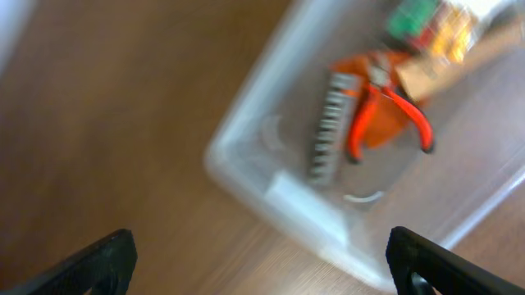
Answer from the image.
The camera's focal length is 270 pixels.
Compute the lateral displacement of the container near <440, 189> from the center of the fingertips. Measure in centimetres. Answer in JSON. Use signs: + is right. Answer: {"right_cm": 18.9}
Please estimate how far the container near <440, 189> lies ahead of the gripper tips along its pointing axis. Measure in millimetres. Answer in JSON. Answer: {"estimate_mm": 163}
